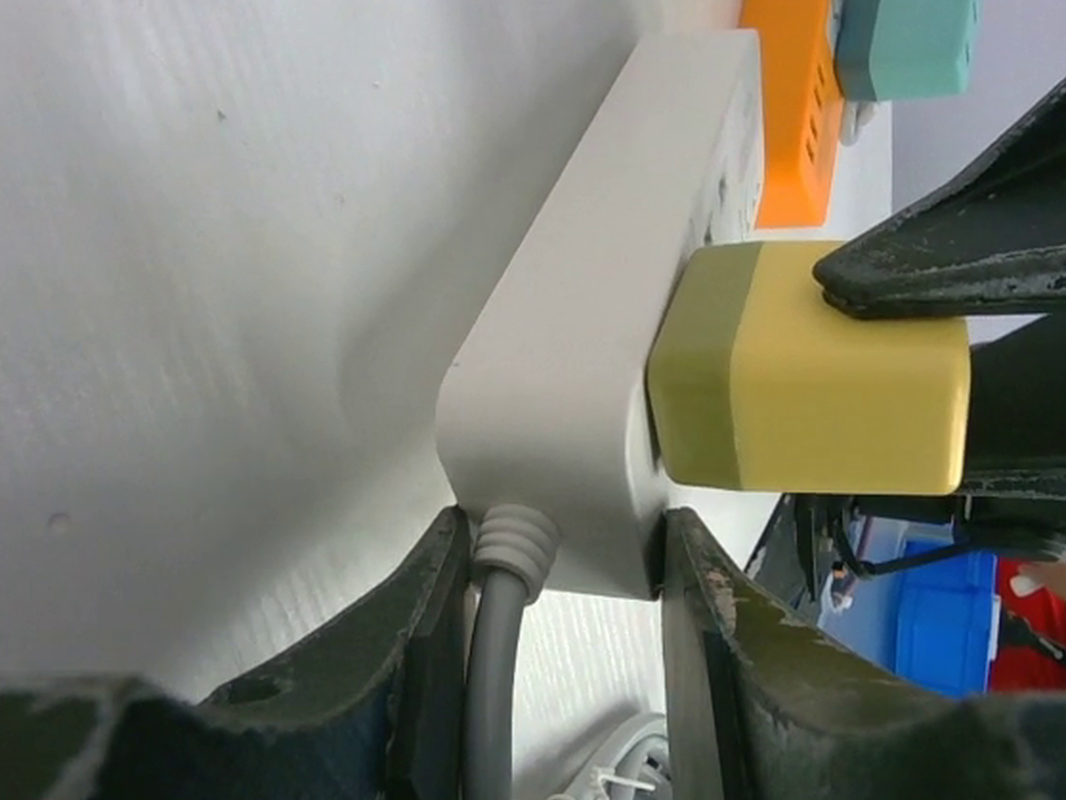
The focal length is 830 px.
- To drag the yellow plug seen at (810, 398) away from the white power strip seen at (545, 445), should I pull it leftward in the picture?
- No.
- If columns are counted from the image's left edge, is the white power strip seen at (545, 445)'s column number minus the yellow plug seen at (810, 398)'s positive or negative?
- Negative.
